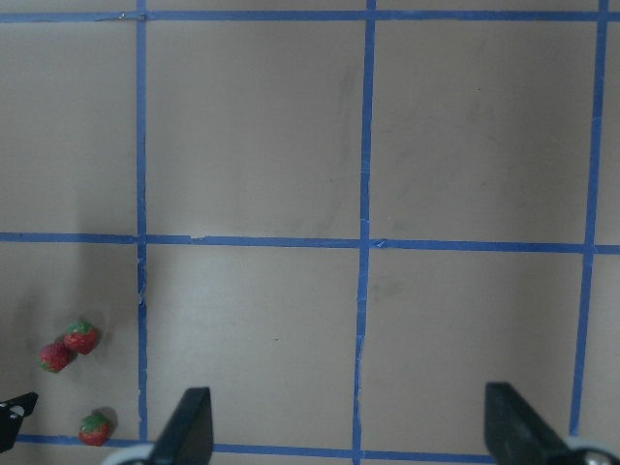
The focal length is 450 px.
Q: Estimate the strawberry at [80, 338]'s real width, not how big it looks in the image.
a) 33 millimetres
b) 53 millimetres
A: a
